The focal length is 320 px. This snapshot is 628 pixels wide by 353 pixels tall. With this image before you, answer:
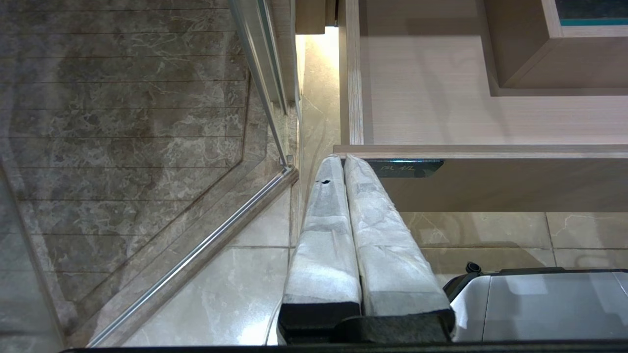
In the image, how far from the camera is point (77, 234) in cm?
65.7

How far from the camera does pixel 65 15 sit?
83.4 centimetres

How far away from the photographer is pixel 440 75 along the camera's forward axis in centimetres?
53.0

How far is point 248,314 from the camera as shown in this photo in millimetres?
630

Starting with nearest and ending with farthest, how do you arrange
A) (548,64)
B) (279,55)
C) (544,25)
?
(544,25)
(548,64)
(279,55)

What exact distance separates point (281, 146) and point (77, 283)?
494 mm

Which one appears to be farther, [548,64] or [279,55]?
[279,55]

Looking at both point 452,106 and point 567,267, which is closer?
point 452,106

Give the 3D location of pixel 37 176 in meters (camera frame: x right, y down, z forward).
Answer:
(-0.606, -0.008, 0.693)

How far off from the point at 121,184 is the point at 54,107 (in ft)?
0.889

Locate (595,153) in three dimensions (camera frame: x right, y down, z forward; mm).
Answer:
(259, -24, 291)

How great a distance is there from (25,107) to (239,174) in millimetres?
541

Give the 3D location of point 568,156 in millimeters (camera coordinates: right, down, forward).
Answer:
(234, -22, 291)

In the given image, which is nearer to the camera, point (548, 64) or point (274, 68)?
point (548, 64)

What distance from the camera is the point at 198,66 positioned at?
0.792m

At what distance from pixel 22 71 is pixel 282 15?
721 mm

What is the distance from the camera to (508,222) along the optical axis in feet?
2.295

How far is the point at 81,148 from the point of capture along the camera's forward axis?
28.17 inches

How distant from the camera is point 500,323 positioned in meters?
0.437

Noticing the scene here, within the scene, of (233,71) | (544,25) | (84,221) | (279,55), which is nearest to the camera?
(544,25)

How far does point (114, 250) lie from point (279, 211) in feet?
1.131

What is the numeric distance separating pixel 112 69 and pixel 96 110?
0.116m

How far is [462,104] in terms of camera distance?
517mm
